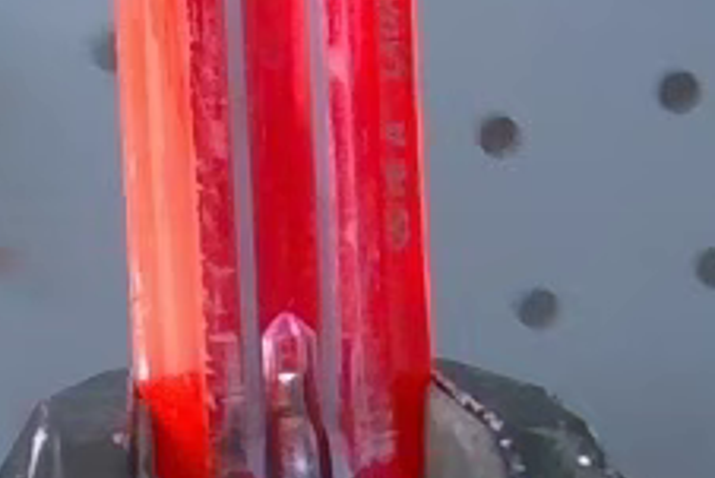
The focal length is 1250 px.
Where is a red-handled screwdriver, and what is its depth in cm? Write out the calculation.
Location: (264, 20)
Edges: (131, 322), (428, 307)
Apparent size = sqrt((428 - 131)^2 + (322 - 307)^2) = 297 px
Actual size: about 2.4 cm
Distance from the camera = focal length * actual size / apparent size = 1250 * 2.4 / 297 = 10.1 cm
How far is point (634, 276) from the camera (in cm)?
20.9
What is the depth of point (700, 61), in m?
0.204
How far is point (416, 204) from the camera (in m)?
0.103
